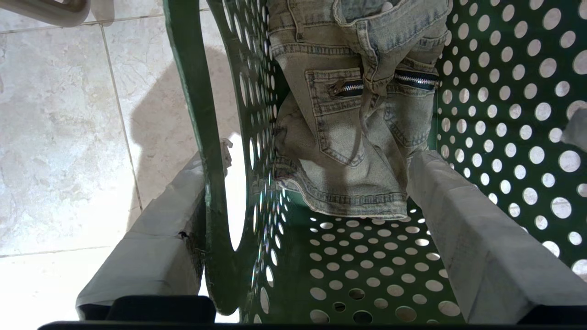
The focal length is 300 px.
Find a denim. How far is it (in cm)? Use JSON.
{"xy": [343, 54], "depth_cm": 31.8}
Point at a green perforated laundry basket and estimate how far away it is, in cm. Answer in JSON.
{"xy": [318, 268], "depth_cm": 26.7}
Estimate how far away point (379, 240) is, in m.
0.316
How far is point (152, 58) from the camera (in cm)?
42.2
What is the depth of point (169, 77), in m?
0.430
